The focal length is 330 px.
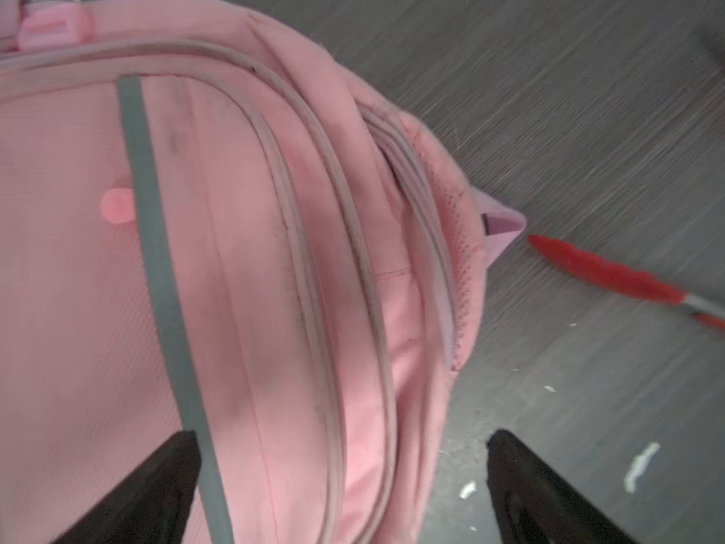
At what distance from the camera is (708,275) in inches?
9.33

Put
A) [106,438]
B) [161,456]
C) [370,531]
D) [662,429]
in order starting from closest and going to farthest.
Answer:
[161,456] < [106,438] < [370,531] < [662,429]

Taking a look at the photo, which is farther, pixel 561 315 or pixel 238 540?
pixel 561 315

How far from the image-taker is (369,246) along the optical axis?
0.14m

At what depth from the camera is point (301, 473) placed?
4.76 inches

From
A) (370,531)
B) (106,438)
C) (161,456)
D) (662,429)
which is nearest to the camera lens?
(161,456)

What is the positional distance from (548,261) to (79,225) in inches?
10.23

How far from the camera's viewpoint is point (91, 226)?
118mm

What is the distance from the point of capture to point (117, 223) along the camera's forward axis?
0.12m

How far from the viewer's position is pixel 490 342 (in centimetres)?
22.5

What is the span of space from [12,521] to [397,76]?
296mm

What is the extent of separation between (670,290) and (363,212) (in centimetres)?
20.0

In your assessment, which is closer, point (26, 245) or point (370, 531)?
point (26, 245)

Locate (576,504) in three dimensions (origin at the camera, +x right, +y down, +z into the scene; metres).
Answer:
(0.042, 0.043, 0.070)

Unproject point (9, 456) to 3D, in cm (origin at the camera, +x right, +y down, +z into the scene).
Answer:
(-13.3, 6.5, 11.1)

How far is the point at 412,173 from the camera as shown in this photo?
0.14 m

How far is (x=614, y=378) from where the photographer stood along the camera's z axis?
228 millimetres

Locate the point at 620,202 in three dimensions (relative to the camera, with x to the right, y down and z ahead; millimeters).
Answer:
(173, -44, 238)

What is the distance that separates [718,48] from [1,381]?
451 mm

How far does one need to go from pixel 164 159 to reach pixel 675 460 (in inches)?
12.97

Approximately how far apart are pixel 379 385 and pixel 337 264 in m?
0.05

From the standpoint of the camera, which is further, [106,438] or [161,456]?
[106,438]

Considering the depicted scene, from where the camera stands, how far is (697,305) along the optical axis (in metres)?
0.23
